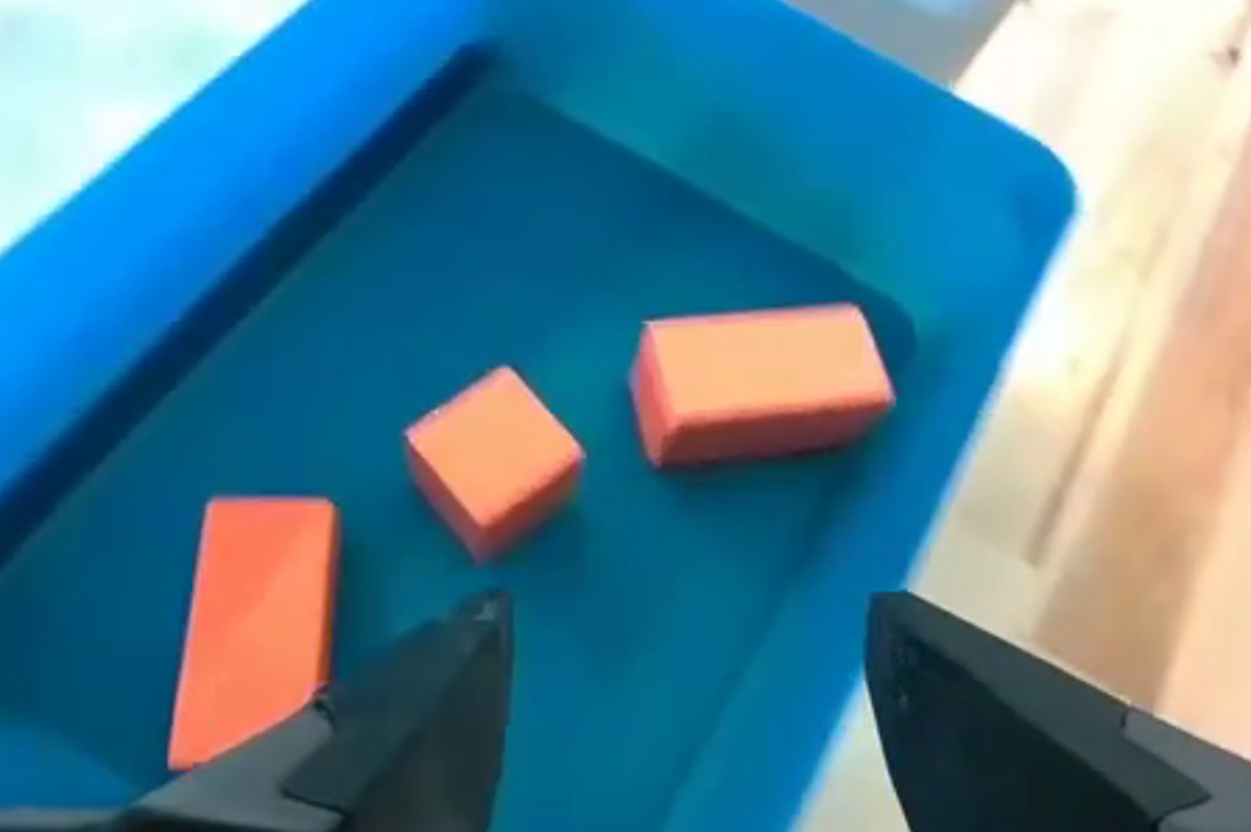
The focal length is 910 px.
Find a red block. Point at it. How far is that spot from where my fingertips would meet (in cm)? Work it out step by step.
Where the fingertips would meet: pixel (706, 636), depth ~ 11.0 cm
Red block: pixel (758, 383), depth ~ 23.0 cm
Ahead = object depth - fingertip depth = 23.0 - 11.0 = 12.0 cm
Right of the fingertips ~ 2.4 cm
Down from the fingertips ~ -4.3 cm
Straight-line distance = sqrt(ahead**2 + right**2 + down**2) = sqrt(12.0**2 + 2.4**2 + (-4.3)**2) = 13.0 cm
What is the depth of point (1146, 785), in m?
0.062
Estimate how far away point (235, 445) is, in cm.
23.2
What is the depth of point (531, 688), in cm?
21.9
